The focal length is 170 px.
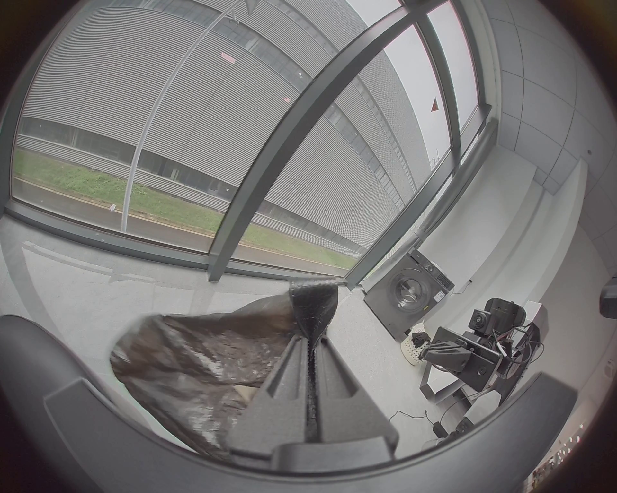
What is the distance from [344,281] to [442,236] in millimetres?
1358

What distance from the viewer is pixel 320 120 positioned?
2.168ft

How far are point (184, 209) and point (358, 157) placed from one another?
0.983 m

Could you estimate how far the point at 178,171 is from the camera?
1.775 ft

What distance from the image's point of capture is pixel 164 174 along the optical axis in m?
0.514

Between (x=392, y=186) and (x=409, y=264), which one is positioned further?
(x=409, y=264)

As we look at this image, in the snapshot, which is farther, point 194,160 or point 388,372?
point 388,372

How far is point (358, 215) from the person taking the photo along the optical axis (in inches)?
50.49

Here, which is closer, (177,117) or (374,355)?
(177,117)

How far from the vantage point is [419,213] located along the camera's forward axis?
149.1 cm

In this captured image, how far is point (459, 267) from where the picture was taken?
1.544 m

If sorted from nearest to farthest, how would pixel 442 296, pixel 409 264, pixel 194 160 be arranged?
1. pixel 194 160
2. pixel 442 296
3. pixel 409 264

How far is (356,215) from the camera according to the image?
49.97 inches

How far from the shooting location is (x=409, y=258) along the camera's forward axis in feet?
5.174

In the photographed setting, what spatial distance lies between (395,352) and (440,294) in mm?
713

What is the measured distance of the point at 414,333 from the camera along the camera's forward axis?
4.345ft

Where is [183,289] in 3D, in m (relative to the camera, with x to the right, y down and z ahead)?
(-0.584, 0.199, 0.657)

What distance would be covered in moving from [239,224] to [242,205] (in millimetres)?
95

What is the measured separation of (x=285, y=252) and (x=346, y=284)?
3.405 ft

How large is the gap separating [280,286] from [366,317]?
99.3 cm

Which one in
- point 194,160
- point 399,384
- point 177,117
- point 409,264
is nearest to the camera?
point 177,117

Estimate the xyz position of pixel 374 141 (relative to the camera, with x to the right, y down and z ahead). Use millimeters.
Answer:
(402, -647, 873)

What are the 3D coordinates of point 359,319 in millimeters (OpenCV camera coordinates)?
(481, 684, 1463)
